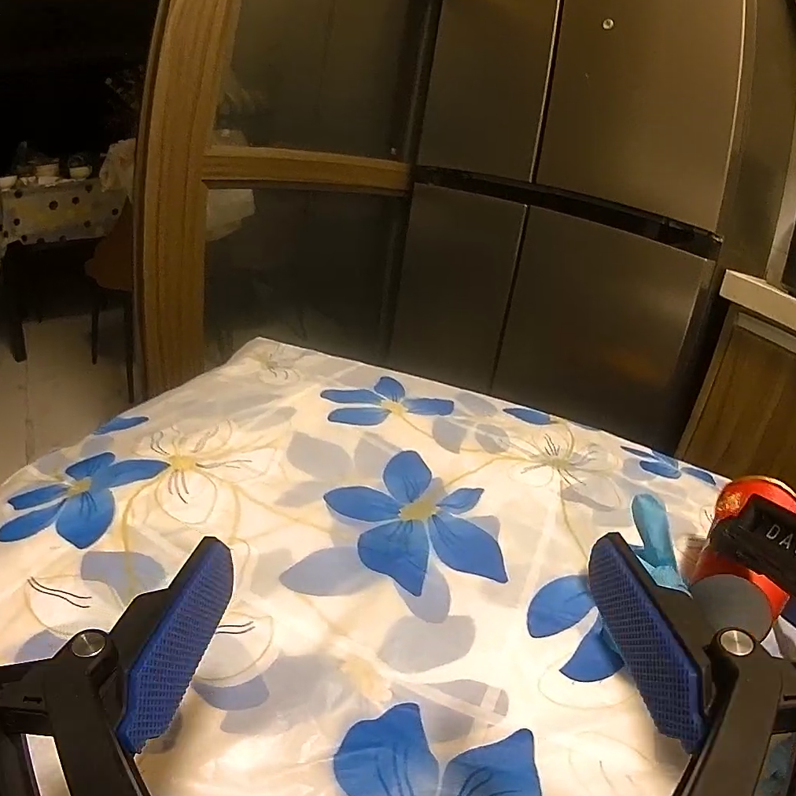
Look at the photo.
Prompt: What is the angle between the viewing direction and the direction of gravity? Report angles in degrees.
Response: roughly 65°

